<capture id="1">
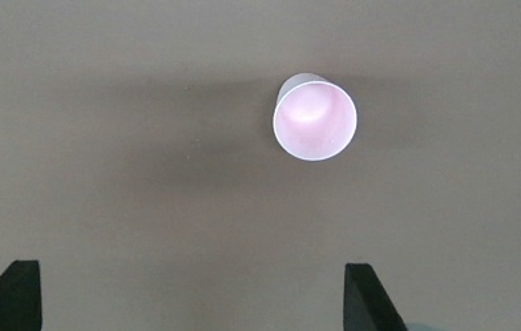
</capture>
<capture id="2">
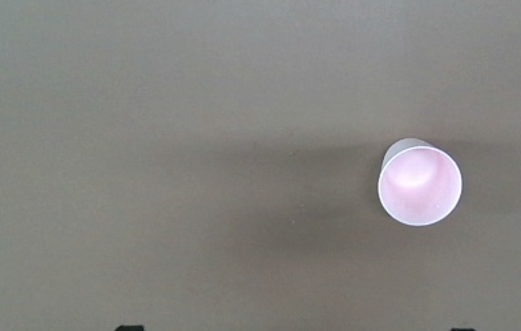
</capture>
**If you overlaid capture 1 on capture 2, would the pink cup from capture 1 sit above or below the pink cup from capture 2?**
Above.

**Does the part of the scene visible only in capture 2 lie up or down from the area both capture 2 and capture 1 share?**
Up.

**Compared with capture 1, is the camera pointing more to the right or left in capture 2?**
Left.

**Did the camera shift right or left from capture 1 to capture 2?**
Left.

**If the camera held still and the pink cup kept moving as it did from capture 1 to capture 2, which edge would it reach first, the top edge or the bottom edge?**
The bottom edge.

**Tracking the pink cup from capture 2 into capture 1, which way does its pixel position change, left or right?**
Left.

